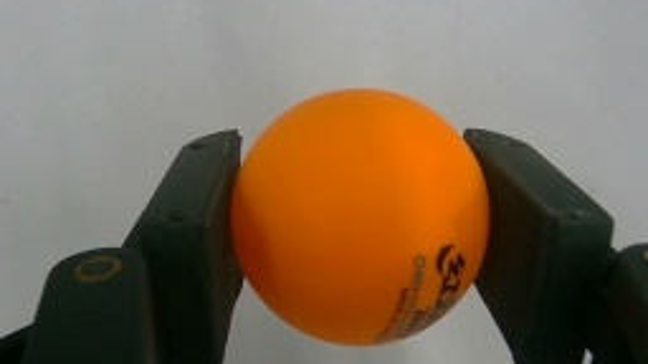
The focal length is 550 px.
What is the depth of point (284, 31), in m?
0.176
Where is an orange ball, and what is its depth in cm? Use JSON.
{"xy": [360, 198], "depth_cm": 8.2}
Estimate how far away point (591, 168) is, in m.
0.169
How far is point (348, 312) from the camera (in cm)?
8.5
